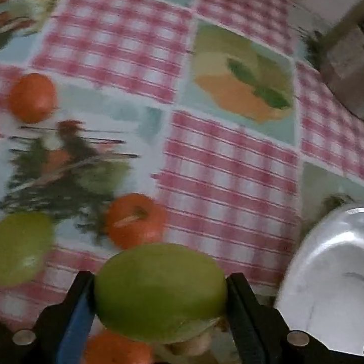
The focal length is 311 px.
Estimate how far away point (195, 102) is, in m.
0.24
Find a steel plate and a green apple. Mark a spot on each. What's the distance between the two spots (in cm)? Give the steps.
Steel plate: at (353, 296), depth ≈ 23.8 cm
Green apple: at (160, 293), depth ≈ 9.5 cm
Offset across the image ≈ 19.4 cm
Depth offset = 23.8 - 9.5 = 14.3 cm
Total distance = √(offset across the image² + depth offset²) = √(19.4² + 14.3²) = 24.1 cm
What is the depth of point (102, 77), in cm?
23.0
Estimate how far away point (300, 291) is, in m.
0.22
